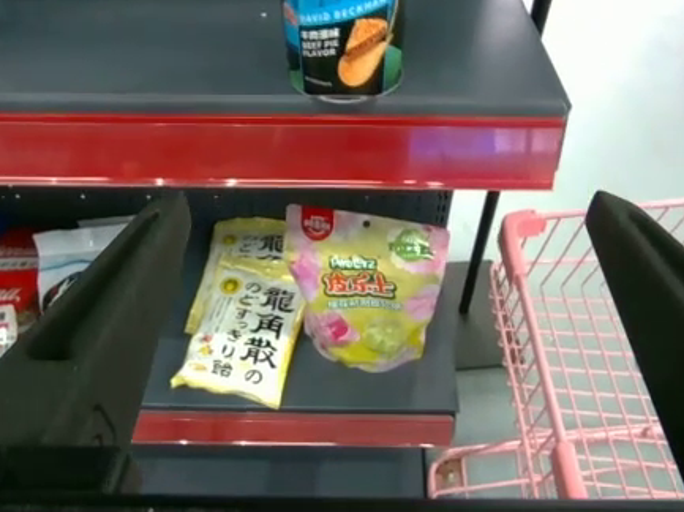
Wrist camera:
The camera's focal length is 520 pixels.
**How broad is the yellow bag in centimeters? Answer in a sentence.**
The yellow bag is roughly 11.8 centimetres across.

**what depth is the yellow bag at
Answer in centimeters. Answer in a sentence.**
Judging by eye, the yellow bag is 64.2 centimetres from the camera.

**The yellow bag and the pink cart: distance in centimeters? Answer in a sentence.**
The yellow bag and the pink cart sit about 40.5 centimetres from each other.

